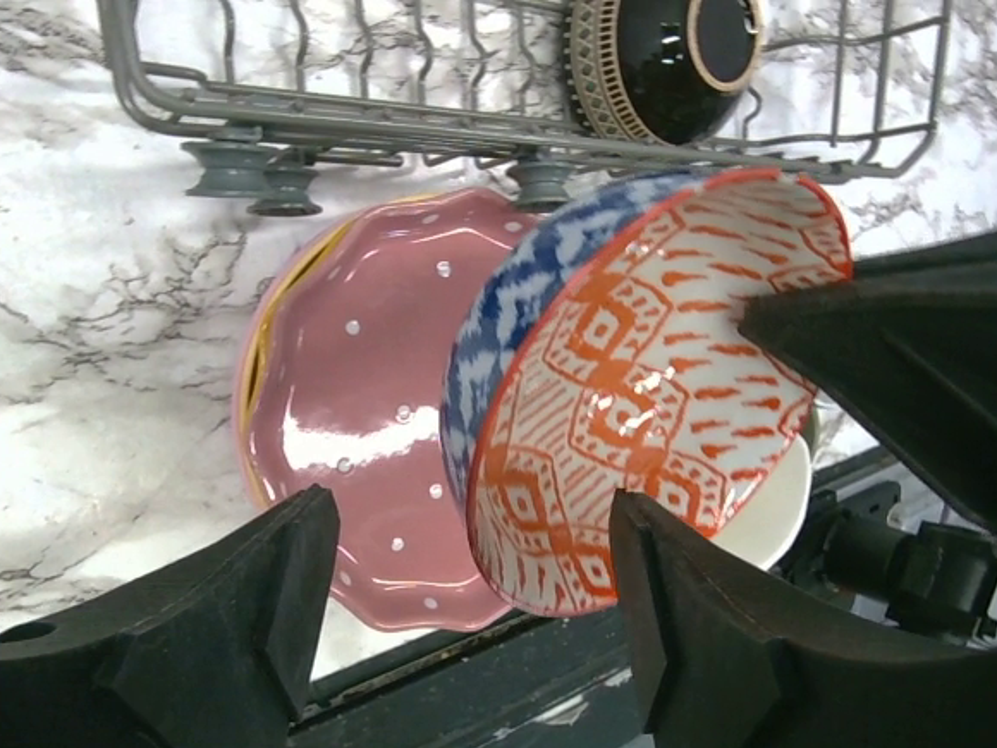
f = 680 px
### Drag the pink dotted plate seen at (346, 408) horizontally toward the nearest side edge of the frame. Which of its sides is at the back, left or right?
Right

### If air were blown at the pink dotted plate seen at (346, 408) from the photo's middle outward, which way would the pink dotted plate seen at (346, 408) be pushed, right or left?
Left

